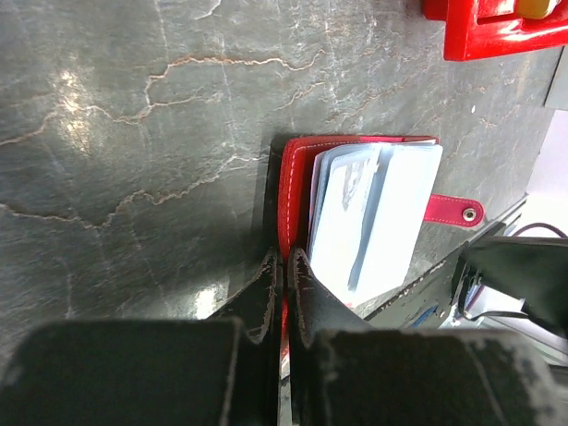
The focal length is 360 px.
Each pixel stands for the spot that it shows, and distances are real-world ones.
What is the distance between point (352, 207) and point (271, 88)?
69 millimetres

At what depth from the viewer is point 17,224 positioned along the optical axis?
3.19 inches

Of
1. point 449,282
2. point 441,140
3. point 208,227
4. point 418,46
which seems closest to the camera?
point 208,227

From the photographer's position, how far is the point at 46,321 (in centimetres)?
9.3

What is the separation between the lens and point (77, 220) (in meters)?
0.090

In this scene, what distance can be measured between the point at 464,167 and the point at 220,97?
0.278 metres

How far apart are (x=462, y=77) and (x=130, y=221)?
23.9 centimetres

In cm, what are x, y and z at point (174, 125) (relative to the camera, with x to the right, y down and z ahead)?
(-3.1, -2.4, 10.1)

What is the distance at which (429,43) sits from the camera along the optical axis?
19.3cm

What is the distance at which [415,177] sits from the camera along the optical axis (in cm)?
20.7

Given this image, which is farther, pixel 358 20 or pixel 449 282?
pixel 449 282

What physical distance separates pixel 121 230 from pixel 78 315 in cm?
2.6

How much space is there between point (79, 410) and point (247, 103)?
0.334ft

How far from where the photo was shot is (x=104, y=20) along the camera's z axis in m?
0.080

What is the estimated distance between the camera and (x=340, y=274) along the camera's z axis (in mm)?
186

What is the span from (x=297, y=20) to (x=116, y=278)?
0.327ft

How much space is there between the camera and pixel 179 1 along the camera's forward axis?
0.090 metres

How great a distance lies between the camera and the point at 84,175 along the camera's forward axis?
0.088 metres

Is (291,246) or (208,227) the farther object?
(291,246)

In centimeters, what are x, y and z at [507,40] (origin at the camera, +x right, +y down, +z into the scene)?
(9.3, -7.2, 14.8)

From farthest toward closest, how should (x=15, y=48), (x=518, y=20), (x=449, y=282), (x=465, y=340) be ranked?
(x=449, y=282), (x=518, y=20), (x=15, y=48), (x=465, y=340)

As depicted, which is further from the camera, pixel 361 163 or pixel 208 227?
pixel 361 163

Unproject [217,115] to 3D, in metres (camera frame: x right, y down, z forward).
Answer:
(-0.020, -0.029, 0.110)
